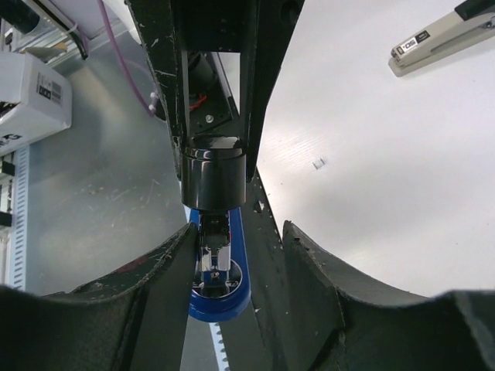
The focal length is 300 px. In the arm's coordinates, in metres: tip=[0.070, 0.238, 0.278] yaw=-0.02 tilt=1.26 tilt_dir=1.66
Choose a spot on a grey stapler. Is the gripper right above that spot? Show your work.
Grey stapler: pixel (468, 26)
Spot straight below the gripper: (239, 229)
Gap right in the picture: about 0.231 m
Gap up in the picture: about 0.300 m
Picture right, in the arm's axes = (cos(yaw), sin(yaw)) = (cos(-0.02), sin(-0.02)) = (1.000, -0.020)
Picture up, in the arm's axes = (-sin(yaw), cos(yaw)) = (0.020, 1.000)
Move = gap right * picture right + gap up * picture up = 0.231 * (1.000, -0.020) + 0.300 * (0.020, 1.000) = (0.237, 0.295) m
Target = tip + move = (0.070, 0.238) + (0.237, 0.295) = (0.307, 0.533) m
Length of the move = sqrt(0.237^2 + 0.295^2) = 0.378 m
Lined up (within 0.02 m)? 0.378 >= 0.02, so no
